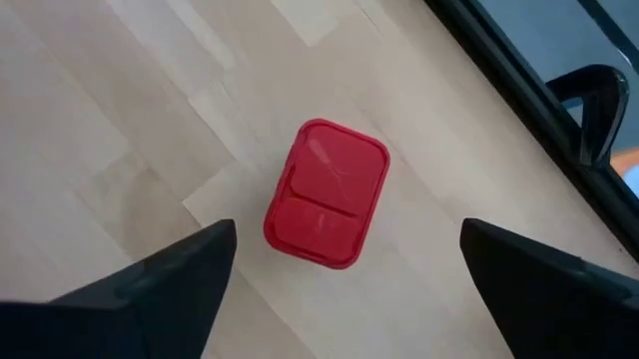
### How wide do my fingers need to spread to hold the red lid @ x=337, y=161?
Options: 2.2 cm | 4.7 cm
4.7 cm

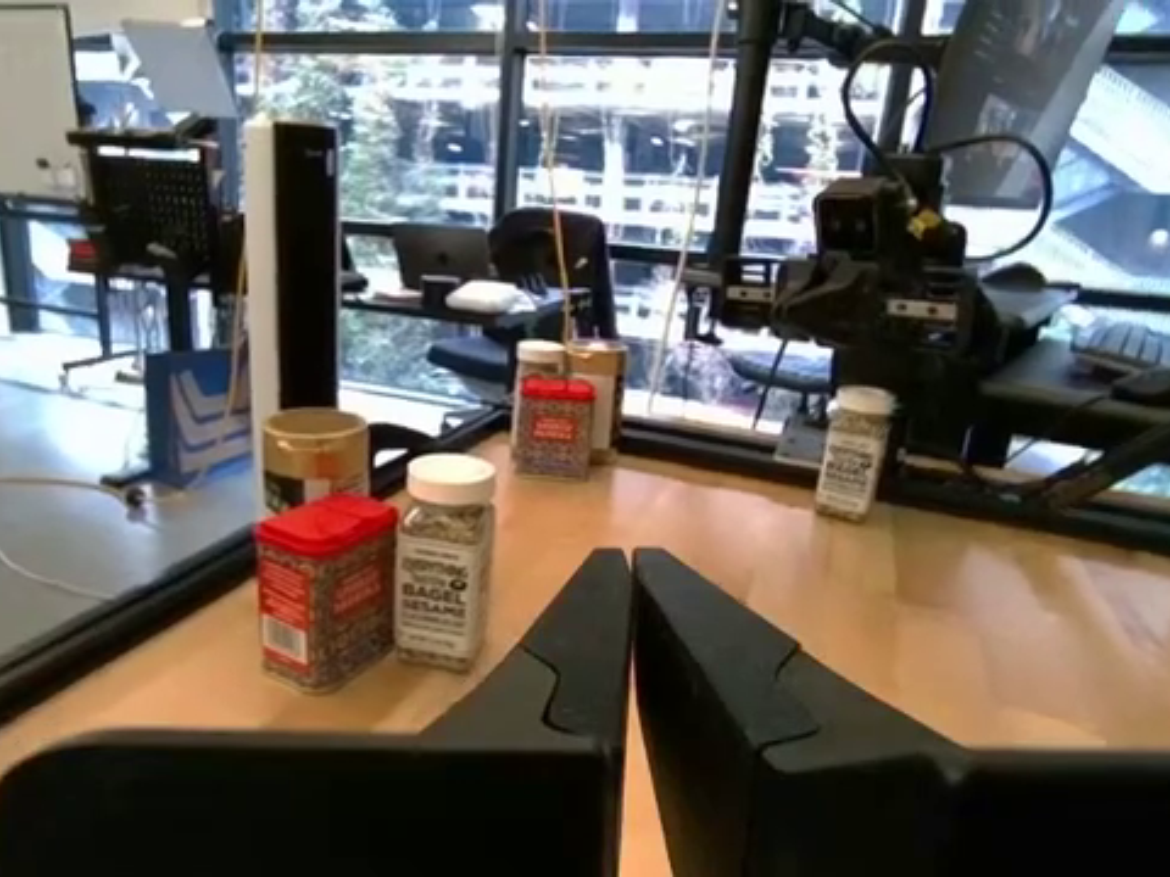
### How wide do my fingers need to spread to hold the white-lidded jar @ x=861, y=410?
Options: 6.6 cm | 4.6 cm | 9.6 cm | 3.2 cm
4.6 cm

